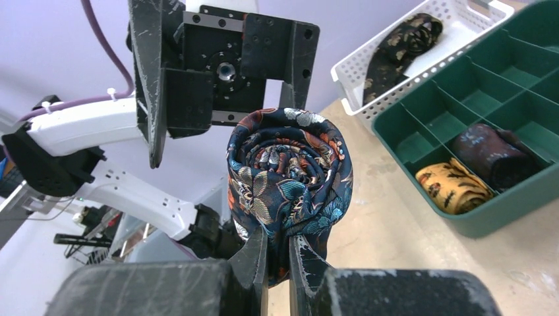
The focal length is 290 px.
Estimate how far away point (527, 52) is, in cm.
41.6
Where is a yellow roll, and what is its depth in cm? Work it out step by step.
Pixel: (455, 187)
Opposite edges: (433, 201), (470, 172)
Size in the image = sqrt((470 - 433)**2 + (201 - 172)**2) = 47 px
Actual size ~ 5.5 cm
Depth = focal length * actual size / size in the image = 290 * 5.5 / 47 = 33.9 cm
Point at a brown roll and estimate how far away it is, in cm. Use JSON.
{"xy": [492, 147], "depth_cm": 33.4}
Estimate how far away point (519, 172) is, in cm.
32.6
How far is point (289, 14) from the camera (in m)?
0.63
